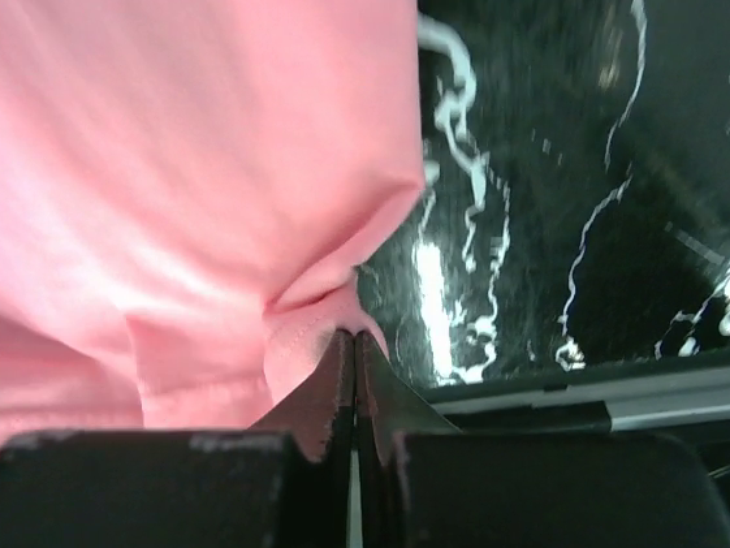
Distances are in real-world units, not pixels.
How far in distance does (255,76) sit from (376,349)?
0.07 m

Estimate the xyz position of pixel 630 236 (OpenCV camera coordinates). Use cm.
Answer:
(8.4, -1.2, 16.1)

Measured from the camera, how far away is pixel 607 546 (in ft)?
0.10

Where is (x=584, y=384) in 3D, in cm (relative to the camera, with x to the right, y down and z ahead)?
(10.3, 5.2, 23.7)

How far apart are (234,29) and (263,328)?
9.0 cm

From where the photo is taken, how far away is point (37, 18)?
11.2 cm

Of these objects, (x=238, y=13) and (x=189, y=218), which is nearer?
(x=238, y=13)

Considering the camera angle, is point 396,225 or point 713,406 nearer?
point 396,225

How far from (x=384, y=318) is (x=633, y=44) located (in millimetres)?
110

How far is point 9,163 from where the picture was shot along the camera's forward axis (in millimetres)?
132

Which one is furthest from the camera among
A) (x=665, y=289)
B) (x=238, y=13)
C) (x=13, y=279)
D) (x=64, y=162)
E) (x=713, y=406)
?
(x=713, y=406)

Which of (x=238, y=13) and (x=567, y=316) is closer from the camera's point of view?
(x=238, y=13)

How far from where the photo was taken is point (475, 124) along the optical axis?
134mm

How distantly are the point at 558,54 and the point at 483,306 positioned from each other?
8.7 cm

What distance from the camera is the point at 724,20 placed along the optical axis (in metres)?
0.12

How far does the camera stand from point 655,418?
0.770 ft

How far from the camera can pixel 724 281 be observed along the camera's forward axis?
17.5cm

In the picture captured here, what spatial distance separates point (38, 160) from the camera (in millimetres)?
132

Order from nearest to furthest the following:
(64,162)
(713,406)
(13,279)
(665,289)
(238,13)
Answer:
(238,13) → (64,162) → (13,279) → (665,289) → (713,406)

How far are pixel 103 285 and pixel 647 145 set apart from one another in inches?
6.48

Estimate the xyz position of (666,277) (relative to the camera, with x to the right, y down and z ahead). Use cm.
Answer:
(10.3, 0.1, 17.4)

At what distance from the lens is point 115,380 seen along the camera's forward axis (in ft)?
0.61

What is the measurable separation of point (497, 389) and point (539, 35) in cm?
16.7
